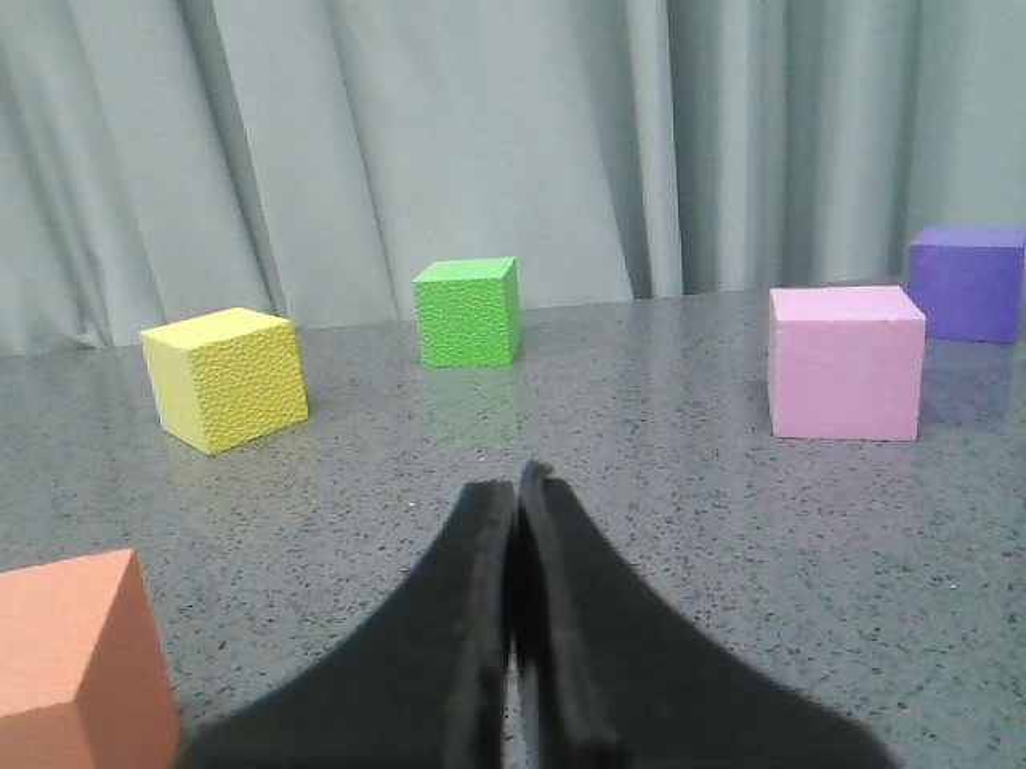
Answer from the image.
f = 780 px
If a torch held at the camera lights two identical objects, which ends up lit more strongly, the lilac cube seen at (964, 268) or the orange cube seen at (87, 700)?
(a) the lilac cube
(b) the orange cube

(b)

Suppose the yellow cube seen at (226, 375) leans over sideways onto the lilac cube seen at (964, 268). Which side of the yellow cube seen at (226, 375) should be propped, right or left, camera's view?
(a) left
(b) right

(b)

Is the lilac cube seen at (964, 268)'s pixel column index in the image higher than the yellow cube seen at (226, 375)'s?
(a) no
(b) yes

(b)

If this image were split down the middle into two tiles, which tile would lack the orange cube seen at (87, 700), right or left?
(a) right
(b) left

(a)

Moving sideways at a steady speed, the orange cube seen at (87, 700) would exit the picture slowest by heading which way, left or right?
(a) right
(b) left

(a)

